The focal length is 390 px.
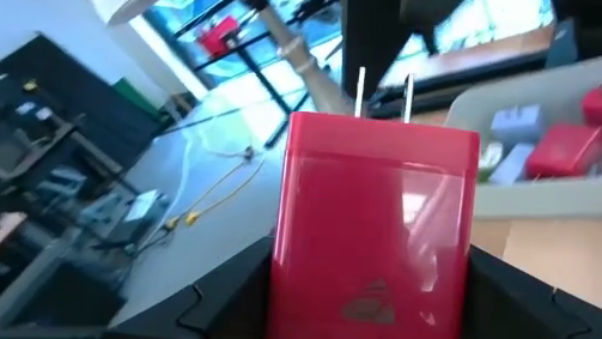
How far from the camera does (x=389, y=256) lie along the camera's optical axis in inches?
3.39

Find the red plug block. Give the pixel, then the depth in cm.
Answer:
(372,249), 8.7 cm

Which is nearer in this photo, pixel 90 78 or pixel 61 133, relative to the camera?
pixel 61 133

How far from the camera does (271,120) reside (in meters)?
3.428

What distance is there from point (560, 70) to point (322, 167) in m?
0.411

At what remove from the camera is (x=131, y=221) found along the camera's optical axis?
332.5 cm

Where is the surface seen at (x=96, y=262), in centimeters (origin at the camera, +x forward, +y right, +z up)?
(290.2, -150.9, -69.3)

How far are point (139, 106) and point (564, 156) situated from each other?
533.9 cm

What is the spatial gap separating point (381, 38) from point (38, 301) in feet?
9.273

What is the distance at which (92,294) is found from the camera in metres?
2.537

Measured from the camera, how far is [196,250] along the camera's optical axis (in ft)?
8.487

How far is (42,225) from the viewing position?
9.167 ft

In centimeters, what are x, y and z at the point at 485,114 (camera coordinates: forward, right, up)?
(45.1, 21.9, 6.5)

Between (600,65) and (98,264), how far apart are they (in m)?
3.224

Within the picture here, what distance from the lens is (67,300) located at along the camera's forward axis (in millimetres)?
2441

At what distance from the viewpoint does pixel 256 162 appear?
3008 millimetres

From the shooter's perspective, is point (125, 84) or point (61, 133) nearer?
point (61, 133)

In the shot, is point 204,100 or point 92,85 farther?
point 204,100
